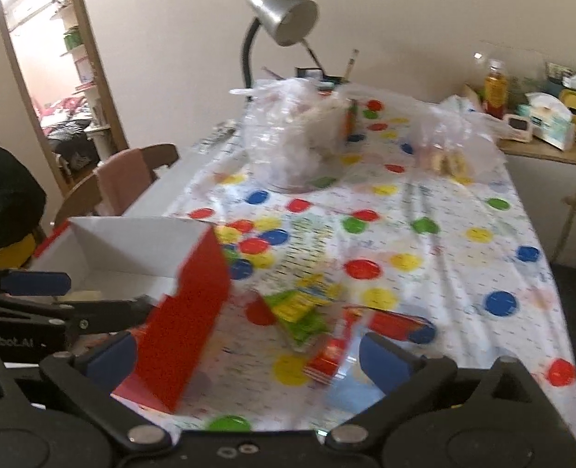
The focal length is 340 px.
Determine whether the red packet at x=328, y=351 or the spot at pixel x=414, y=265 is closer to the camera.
The red packet at x=328, y=351.
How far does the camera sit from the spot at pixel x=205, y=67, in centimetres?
104.9 cm.
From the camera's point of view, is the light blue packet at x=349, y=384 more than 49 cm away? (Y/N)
N.
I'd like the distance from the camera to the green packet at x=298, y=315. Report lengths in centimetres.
37.0 cm.
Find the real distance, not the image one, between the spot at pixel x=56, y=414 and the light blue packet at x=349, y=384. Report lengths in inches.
12.0 in.
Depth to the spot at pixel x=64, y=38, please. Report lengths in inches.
88.9 in.
